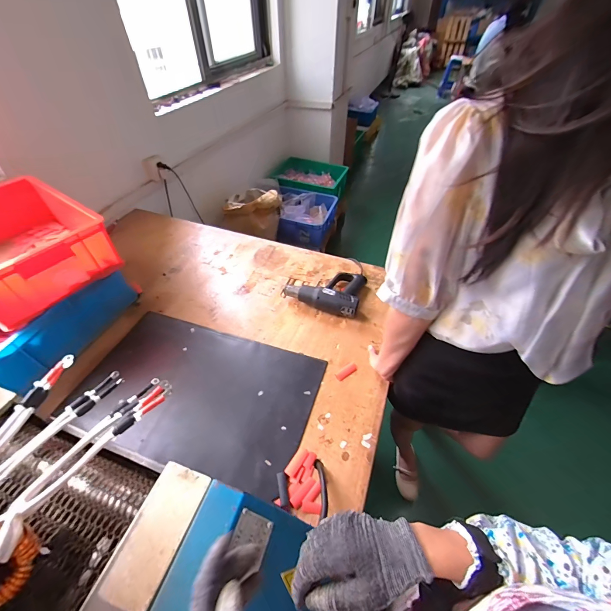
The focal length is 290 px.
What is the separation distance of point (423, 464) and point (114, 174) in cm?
180.0

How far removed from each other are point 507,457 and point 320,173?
245.8cm

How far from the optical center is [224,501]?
387mm

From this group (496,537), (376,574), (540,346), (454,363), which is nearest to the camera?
(376,574)

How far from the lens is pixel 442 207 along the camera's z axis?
0.381m

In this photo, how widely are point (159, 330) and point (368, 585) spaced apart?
0.797 m

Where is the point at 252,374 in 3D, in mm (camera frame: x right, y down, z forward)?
(-138, 181, 774)

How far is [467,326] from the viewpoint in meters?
0.463

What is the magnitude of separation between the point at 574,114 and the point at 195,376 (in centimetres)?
82.6

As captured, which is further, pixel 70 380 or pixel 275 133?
pixel 275 133

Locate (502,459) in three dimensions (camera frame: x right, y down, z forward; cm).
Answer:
(96.8, 75.8, 144.7)

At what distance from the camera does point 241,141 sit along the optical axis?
253.3cm

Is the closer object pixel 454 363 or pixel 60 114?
pixel 454 363

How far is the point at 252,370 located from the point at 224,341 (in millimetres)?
132

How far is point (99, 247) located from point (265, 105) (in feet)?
7.311

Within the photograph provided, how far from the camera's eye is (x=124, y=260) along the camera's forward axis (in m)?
1.057

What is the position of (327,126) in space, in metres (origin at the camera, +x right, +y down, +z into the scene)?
(0.187, -1.517, 2.495)

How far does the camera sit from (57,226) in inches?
36.30

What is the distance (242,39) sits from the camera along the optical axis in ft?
6.590

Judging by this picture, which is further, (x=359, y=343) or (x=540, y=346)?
(x=359, y=343)

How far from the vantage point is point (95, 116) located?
1152 mm

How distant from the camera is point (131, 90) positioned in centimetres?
122.6

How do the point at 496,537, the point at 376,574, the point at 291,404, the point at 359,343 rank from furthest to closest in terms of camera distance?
the point at 359,343
the point at 291,404
the point at 496,537
the point at 376,574
